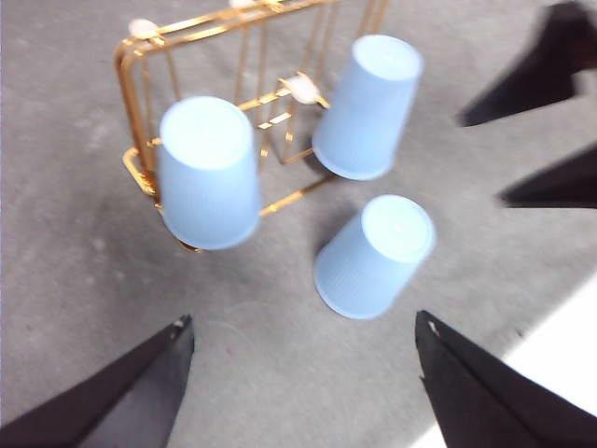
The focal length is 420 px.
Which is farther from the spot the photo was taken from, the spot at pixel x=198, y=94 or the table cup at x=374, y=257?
The spot at pixel x=198, y=94

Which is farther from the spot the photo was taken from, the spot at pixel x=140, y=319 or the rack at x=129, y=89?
The spot at pixel x=140, y=319

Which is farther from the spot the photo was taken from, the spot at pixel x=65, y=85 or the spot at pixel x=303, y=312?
The spot at pixel x=65, y=85

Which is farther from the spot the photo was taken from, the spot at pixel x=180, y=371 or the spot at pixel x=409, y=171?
The spot at pixel x=409, y=171

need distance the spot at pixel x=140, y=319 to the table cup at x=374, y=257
7.9 inches

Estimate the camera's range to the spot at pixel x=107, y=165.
16.3 inches

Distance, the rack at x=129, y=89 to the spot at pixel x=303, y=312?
9.0 inches

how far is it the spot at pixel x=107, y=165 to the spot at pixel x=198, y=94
5.1 inches

